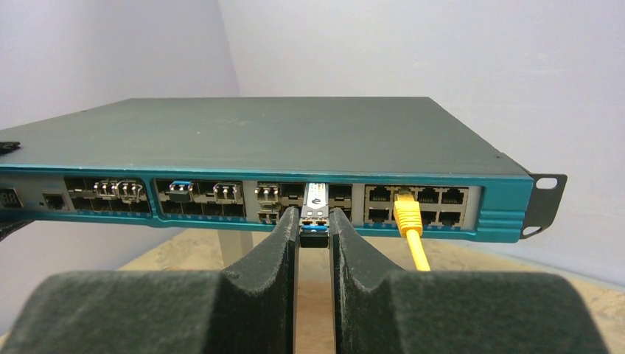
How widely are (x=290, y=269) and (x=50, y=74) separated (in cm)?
65.6

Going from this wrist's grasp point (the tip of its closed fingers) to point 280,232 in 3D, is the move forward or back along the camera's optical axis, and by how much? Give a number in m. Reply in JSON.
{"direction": "back", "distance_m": 0.030}

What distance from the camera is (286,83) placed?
0.719 metres

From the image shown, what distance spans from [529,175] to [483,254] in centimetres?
40.9

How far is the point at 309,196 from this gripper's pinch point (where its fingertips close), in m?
0.026

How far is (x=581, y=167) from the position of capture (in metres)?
0.432

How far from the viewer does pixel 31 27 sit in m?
0.512

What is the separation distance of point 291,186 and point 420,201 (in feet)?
0.249

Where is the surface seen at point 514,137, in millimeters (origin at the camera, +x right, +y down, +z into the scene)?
(290, -65, 471)

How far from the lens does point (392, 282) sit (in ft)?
0.140

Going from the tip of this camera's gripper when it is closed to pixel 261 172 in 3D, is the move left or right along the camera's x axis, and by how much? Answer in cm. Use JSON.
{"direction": "left", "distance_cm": 3.1}

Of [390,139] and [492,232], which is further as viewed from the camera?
[390,139]

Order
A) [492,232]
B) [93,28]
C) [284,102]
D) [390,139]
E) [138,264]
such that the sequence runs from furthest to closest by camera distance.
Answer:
[138,264]
[93,28]
[284,102]
[390,139]
[492,232]

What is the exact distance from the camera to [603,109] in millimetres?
394

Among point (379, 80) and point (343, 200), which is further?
point (379, 80)

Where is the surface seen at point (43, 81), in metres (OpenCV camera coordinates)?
(-0.466, -0.169, 0.535)

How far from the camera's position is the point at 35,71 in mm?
525

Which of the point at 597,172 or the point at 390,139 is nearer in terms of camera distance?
the point at 390,139

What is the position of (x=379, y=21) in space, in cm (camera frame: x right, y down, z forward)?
(10.2, -26.7, 53.1)

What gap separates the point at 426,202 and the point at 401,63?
1.368 ft

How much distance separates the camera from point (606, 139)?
1.322 feet

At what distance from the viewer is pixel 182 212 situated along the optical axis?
207 mm

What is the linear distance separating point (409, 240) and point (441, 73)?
1.415 feet

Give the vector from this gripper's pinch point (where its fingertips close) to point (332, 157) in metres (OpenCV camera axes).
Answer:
(0.011, -0.041, 0.059)

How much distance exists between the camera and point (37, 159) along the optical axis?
217 millimetres

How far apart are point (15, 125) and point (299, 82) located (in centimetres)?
50.2

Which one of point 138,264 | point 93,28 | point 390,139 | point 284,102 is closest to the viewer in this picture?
point 390,139
